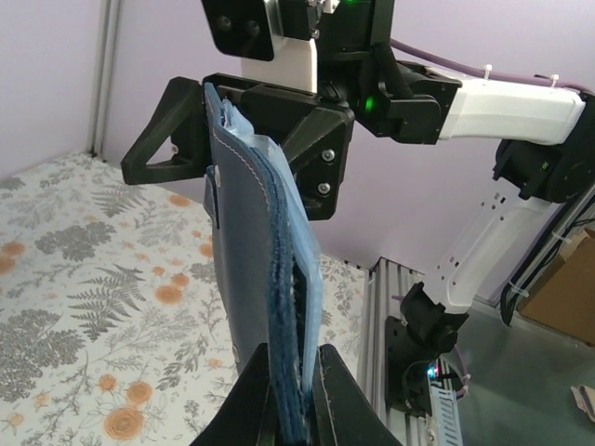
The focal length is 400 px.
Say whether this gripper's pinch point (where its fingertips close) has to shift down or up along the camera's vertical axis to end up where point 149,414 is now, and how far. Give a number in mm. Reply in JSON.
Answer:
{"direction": "down", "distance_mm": 186}

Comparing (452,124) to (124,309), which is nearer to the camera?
(452,124)

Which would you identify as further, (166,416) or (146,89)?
(146,89)

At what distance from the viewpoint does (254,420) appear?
0.060 metres

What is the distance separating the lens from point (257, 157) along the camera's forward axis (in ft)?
0.323

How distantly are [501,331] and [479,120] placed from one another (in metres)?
0.649

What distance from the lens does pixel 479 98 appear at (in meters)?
0.351

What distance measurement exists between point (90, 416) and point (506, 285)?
0.848 metres

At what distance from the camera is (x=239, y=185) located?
0.341 feet

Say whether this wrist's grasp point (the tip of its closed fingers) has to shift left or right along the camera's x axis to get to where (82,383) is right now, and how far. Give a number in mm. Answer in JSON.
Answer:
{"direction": "left", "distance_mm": 250}

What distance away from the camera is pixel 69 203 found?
72.8 centimetres

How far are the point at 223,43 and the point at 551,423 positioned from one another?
0.778m

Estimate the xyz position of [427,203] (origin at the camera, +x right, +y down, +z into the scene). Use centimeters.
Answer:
(28.0, -4.1, 87.5)

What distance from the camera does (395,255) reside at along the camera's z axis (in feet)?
3.093

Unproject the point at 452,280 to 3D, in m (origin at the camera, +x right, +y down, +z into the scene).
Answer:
(0.214, 0.079, 0.559)

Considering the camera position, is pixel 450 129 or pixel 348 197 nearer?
pixel 450 129

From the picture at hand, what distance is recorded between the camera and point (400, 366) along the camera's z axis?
2.114 ft

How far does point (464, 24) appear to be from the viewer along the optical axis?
708mm

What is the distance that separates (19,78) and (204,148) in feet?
2.002

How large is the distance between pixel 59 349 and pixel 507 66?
32.88 inches

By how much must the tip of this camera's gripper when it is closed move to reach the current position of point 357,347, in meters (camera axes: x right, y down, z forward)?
(0.100, 0.173, 0.579)

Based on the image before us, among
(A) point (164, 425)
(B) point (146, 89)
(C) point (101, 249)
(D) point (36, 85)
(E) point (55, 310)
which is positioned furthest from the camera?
(B) point (146, 89)

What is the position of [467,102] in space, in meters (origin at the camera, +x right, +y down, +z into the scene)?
(0.146, -0.104, 0.348)

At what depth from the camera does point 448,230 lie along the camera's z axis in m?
0.895

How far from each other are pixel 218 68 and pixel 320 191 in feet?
2.249

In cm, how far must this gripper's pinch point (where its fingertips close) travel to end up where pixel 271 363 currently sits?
2.5

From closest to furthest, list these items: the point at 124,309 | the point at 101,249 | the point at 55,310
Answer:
the point at 55,310 → the point at 124,309 → the point at 101,249
